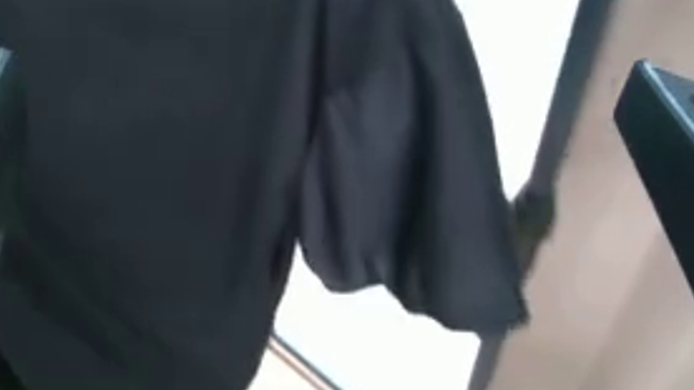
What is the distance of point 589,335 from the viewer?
1.121 m

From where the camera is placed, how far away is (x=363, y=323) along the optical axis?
1388 millimetres

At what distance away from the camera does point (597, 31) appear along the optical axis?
435 mm

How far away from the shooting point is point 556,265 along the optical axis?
3.491 feet

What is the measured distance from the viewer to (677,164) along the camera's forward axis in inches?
5.38

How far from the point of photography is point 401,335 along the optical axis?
137.8 cm

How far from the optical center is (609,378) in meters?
1.151

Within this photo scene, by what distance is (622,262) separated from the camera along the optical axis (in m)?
0.974

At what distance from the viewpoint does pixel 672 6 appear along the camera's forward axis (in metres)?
0.714

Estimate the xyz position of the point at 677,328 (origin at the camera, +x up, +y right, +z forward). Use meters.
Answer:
(-0.150, 0.374, 0.984)
